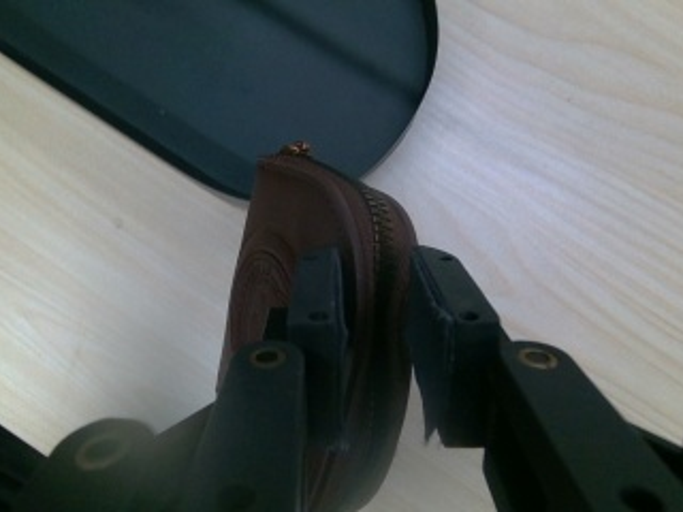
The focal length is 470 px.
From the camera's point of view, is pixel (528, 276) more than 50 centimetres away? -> No
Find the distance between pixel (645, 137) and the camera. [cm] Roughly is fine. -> 24 centimetres
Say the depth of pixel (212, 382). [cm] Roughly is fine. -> 27 centimetres
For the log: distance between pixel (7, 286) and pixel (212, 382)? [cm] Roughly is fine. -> 14 centimetres
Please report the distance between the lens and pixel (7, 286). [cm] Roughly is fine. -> 27 centimetres
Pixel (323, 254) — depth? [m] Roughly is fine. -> 0.11 metres
